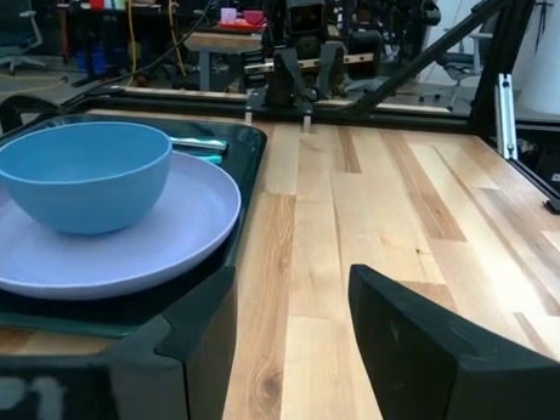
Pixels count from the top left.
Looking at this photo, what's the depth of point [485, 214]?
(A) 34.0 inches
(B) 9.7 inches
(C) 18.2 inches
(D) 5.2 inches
C
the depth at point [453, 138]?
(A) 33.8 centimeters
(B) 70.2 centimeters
B
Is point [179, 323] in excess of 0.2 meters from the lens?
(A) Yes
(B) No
B
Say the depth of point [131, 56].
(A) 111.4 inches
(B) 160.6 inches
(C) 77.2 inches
B
